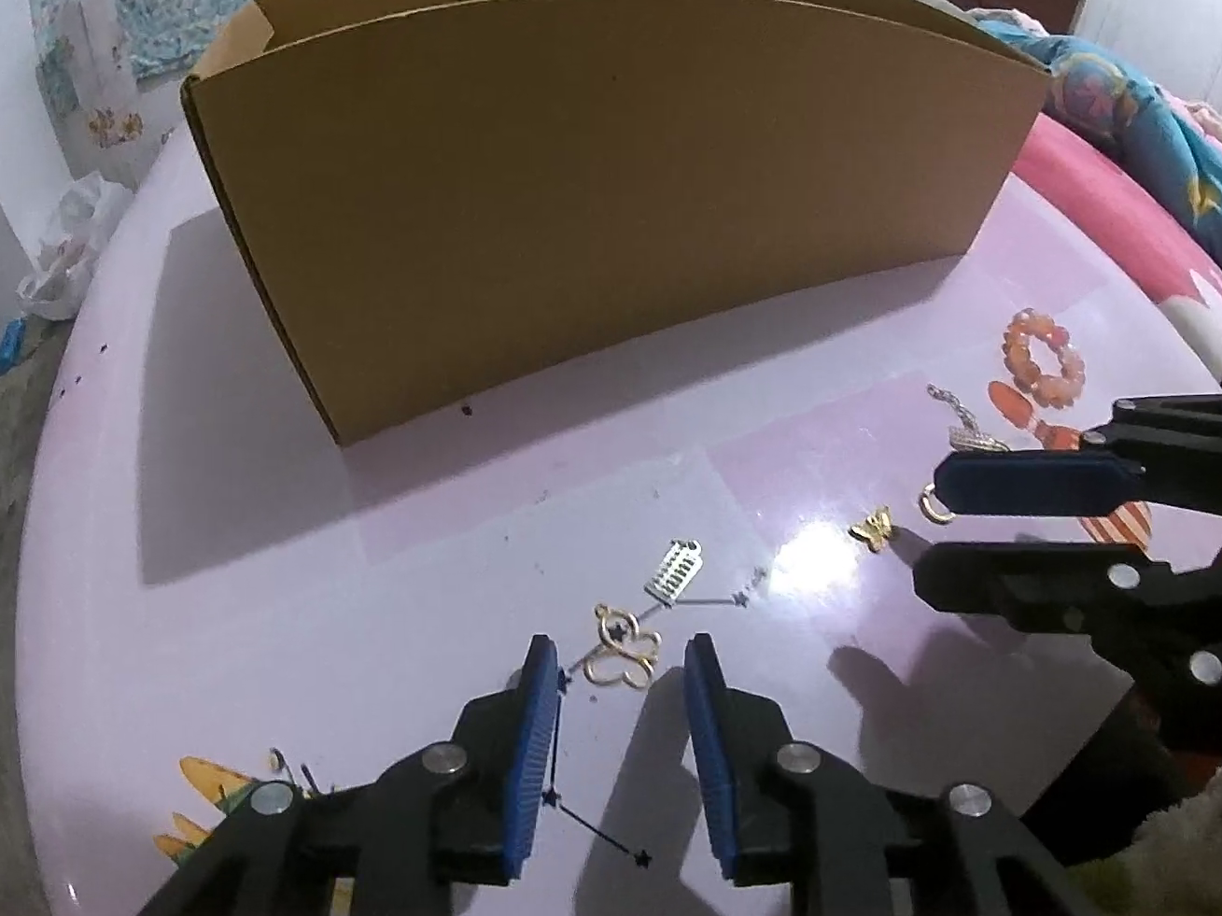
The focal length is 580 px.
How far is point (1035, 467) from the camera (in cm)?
12.9
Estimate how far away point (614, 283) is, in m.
0.15
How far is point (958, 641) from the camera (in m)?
0.13
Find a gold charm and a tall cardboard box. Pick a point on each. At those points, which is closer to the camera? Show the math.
Gold charm: at (620, 636), depth ≈ 13.1 cm
Tall cardboard box: at (475, 173), depth ≈ 10.3 cm
Comparison: 10.3 < 13.1
Closer to the camera: tall cardboard box
